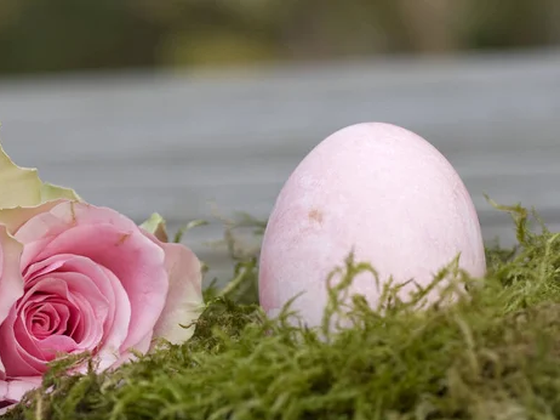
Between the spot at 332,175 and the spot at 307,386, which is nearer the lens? spot at 307,386
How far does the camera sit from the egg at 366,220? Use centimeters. 27.6
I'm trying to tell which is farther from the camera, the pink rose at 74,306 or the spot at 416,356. pink rose at 74,306
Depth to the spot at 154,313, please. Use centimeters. 28.8
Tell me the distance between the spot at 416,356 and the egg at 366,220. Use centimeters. 4.2
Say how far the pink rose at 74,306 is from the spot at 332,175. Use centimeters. 5.8
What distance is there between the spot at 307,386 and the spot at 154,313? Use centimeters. 5.6
